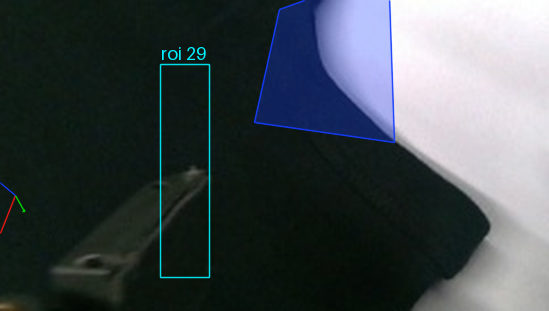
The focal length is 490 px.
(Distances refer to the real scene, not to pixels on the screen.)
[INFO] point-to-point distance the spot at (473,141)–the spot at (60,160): 0.128 metres
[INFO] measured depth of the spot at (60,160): 0.168 metres
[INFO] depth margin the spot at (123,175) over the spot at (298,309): 0.035 metres
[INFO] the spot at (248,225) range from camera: 0.135 metres
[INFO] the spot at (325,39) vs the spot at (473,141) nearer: the spot at (473,141)
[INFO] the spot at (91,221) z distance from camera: 0.147 metres
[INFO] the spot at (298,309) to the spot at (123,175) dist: 0.069 metres
